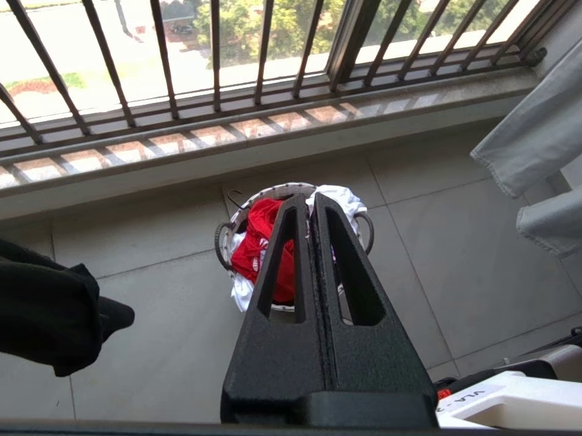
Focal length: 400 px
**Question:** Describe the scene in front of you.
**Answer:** You are looking down at a tiled floor beside a barred window, with greenery and sunlight outside. A round basket of red and white clothes sits on the floor just beyond your closed black gripper. Dark fabric hangs at the left, and pale fabric hangs at the right.

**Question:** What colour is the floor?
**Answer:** The floor is grey.

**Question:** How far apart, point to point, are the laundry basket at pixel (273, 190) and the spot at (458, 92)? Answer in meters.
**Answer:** 0.87 meters

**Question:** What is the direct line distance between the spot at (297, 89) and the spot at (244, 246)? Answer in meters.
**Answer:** 0.58 meters

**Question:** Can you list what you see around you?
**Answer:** I can see a basket of clothes, a tiled floor, a window with dark bars, a sunlit ledge, dark fabric on the left, pale fabric on the right, and my black gripper.

